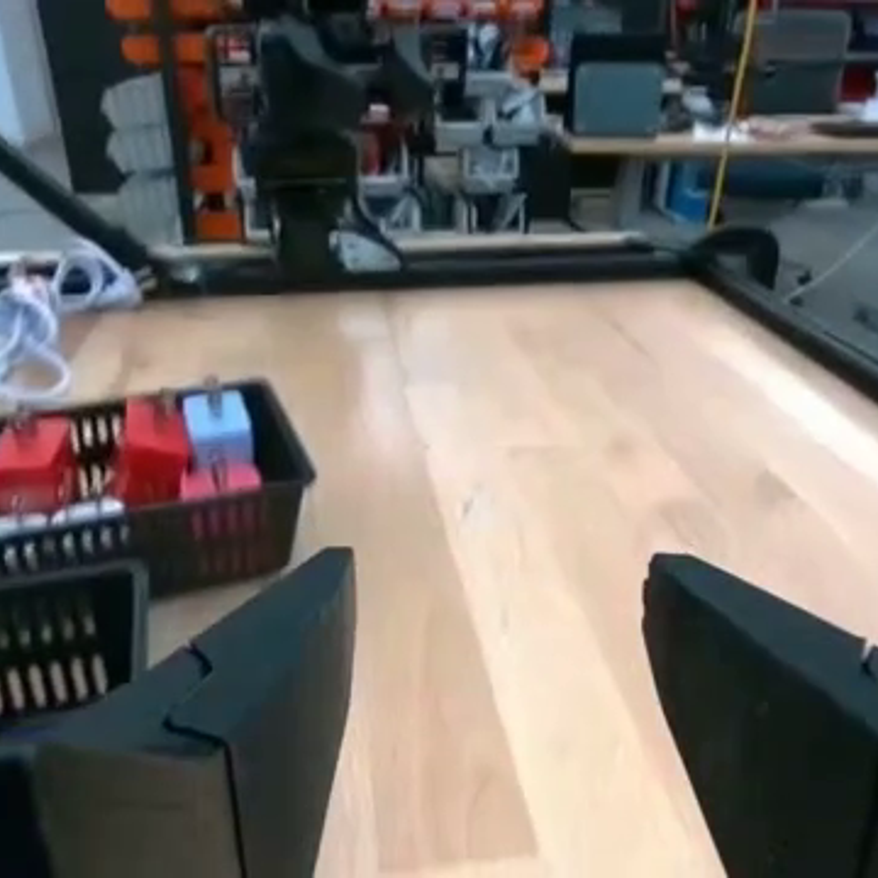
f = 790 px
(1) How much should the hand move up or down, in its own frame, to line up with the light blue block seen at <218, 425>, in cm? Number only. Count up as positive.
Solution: -6.1
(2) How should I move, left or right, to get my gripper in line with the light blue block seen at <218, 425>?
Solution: left
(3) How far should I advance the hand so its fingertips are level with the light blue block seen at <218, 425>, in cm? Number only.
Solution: 23.5
